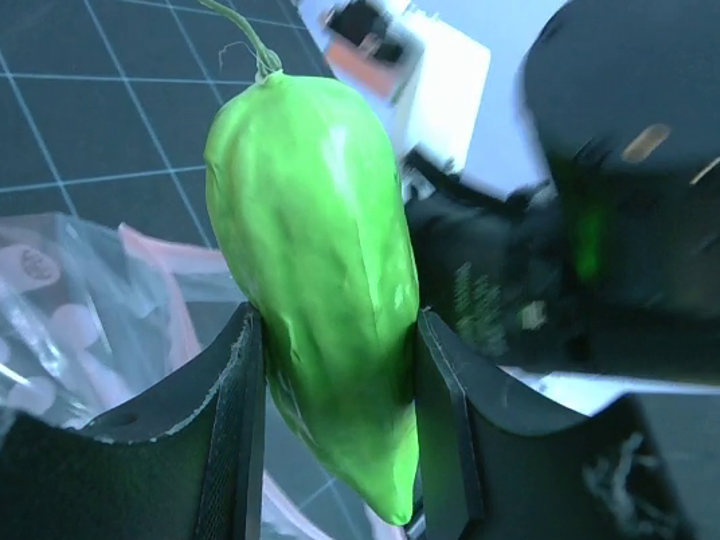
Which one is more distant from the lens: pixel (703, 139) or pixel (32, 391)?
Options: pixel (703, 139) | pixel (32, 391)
pixel (32, 391)
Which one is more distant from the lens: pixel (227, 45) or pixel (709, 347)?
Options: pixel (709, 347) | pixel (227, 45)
pixel (227, 45)
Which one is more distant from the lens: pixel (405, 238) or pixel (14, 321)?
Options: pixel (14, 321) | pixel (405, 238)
pixel (14, 321)
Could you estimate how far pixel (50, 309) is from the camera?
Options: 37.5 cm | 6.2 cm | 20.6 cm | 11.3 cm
37.5 cm
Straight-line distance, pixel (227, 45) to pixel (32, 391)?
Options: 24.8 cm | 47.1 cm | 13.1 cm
47.1 cm
